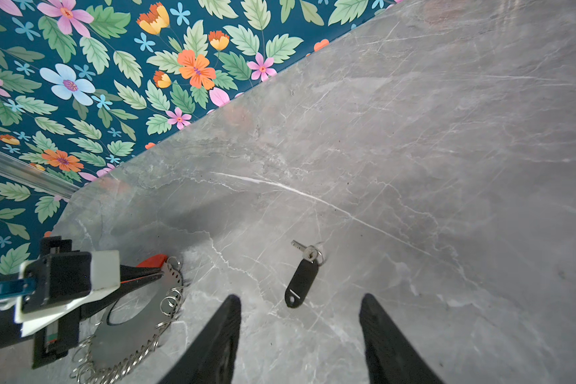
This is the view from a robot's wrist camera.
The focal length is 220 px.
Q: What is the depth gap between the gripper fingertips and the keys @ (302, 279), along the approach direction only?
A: 0.097 m.
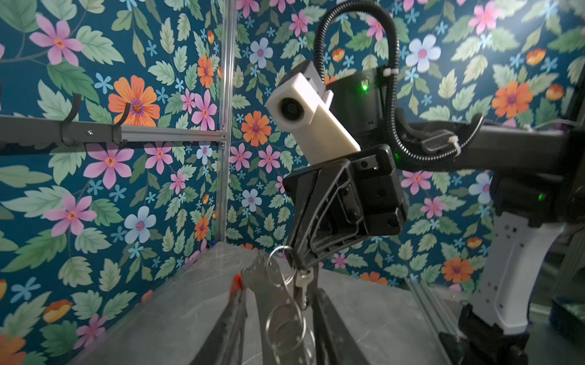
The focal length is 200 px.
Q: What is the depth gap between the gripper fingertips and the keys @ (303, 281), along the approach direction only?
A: 0.033 m.
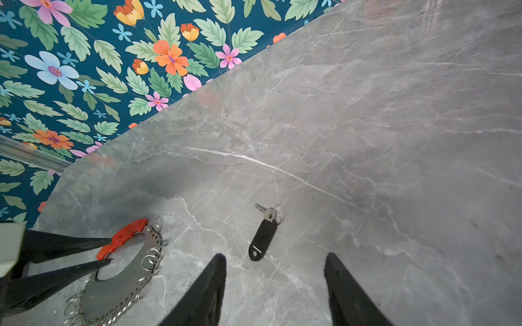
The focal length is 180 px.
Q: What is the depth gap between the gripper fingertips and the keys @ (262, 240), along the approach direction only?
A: 0.089 m.
